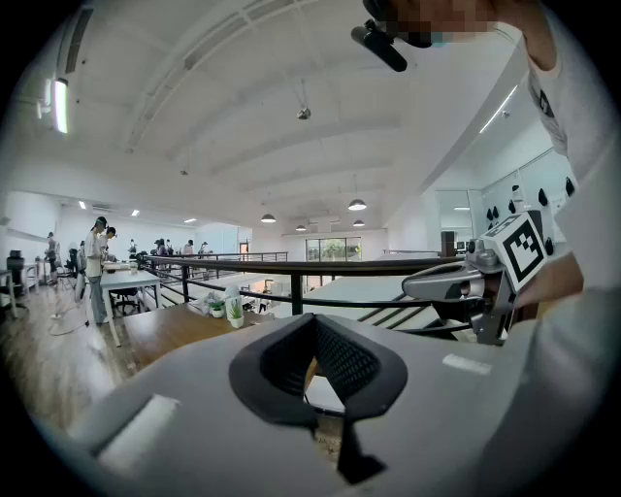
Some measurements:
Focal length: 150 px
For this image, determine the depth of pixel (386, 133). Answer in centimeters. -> 245.8 centimeters.
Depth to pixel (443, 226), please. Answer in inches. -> 99.3 inches.
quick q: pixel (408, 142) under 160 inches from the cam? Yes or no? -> Yes.
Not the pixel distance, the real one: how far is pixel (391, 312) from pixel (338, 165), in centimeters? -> 363.1 centimeters.
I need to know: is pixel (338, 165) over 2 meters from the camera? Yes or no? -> Yes.
